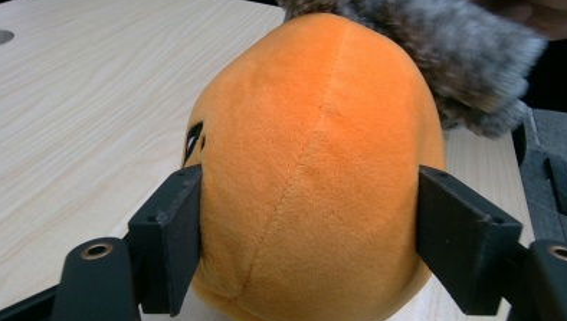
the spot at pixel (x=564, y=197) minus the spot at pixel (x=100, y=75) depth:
83.8cm
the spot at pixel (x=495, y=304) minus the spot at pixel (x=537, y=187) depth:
-109.4cm
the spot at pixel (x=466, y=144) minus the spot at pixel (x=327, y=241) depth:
17.3cm
